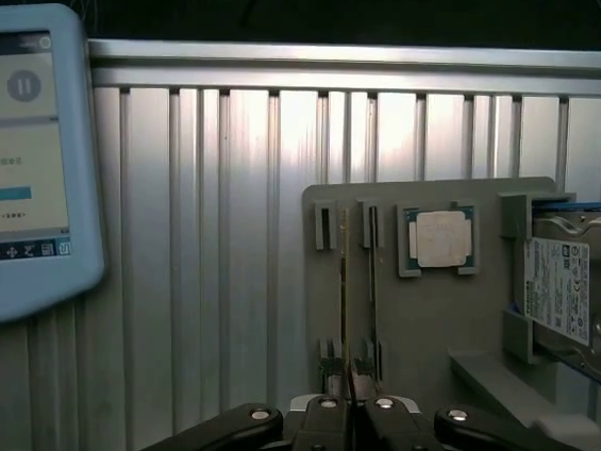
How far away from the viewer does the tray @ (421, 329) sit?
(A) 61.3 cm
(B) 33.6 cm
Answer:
B
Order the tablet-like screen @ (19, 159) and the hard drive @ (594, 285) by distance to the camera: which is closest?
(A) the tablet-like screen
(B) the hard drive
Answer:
B
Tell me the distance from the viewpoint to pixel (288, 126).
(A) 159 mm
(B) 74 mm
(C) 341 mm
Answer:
C
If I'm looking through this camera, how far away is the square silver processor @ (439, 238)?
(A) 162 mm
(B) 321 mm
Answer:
B
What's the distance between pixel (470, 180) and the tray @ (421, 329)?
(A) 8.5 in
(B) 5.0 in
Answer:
B
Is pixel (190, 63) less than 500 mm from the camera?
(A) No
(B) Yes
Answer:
B
